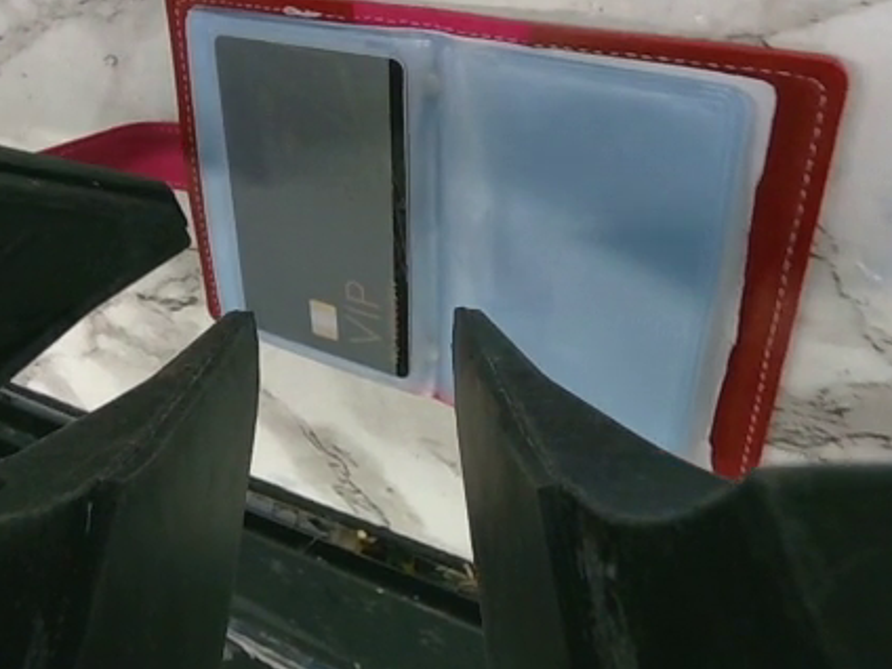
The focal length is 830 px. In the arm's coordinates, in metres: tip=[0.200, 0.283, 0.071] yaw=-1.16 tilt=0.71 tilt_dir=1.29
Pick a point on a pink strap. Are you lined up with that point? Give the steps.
Pink strap: at (144, 150)
Going straight down, the gripper lands at: (474, 230)
Error right in the picture ≈ -0.106 m
Error up in the picture ≈ -0.002 m
Picture right, in the arm's axes = (cos(yaw), sin(yaw)) = (cos(-1.16), sin(-1.16)) = (0.399, -0.917)
Picture up, in the arm's axes = (-sin(yaw), cos(yaw)) = (0.917, 0.399)
Move = error right × picture right + error up × picture up = -0.106 × (0.399, -0.917) + (-0.002) × (0.917, 0.399) = (-0.044, 0.096) m
Goal = tip + move = (0.200, 0.283) + (-0.044, 0.096) = (0.156, 0.379) m
Distance to move = √((-0.044)² + 0.096²) = 0.106 m
Lined up (within 0.02 m)? 0.106 ≥ 0.02, so no
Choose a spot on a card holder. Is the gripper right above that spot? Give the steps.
Card holder: at (571, 188)
Going straight down, the gripper lands at: (474, 230)
Error right in the picture ≈ 0.021 m
Error up in the picture ≈ 0.016 m
Picture right, in the arm's axes = (cos(yaw), sin(yaw)) = (cos(-1.16), sin(-1.16)) = (0.399, -0.917)
Picture up, in the arm's axes = (-sin(yaw), cos(yaw)) = (0.917, 0.399)
Move = error right × picture right + error up × picture up = 0.021 × (0.399, -0.917) + 0.016 × (0.917, 0.399) = (0.023, -0.013) m
Goal = tip + move = (0.200, 0.283) + (0.023, -0.013) = (0.223, 0.270) m
Distance to move = √(0.023² + (-0.013)²) = 0.026 m
Lined up (within 0.02 m)? 0.026 ≥ 0.02, so no
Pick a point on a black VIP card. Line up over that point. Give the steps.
Black VIP card: at (312, 118)
Going straight down, the gripper lands at: (474, 230)
Error right in the picture ≈ -0.044 m
Error up in the picture ≈ 0.019 m
Picture right, in the arm's axes = (cos(yaw), sin(yaw)) = (cos(-1.16), sin(-1.16)) = (0.399, -0.917)
Picture up, in the arm's axes = (-sin(yaw), cos(yaw)) = (0.917, 0.399)
Move = error right × picture right + error up × picture up = -0.044 × (0.399, -0.917) + 0.019 × (0.917, 0.399) = (0.000, 0.048) m
Goal = tip + move = (0.200, 0.283) + (0.000, 0.048) = (0.200, 0.331) m
Distance to move = √(0.000² + 0.048²) = 0.048 m
Lined up to begin with (within 0.02 m)? 0.048 ≥ 0.02, so no
